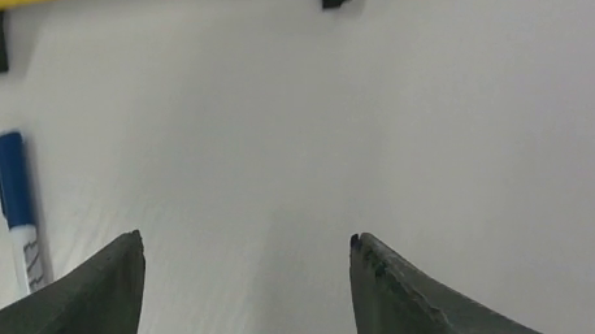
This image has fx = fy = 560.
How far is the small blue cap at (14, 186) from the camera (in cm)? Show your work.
Physical size ≈ 3.9 cm
Edge pixels: (6, 133), (20, 224)
Apparent size = √((20 - 6)² + (224 - 133)²) = 92 px
Depth = focal length × physical size / apparent size = 560 × 3.9 / 92 = 23.7 cm
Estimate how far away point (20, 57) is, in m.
0.255
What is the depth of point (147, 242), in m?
0.235
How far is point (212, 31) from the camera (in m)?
0.254
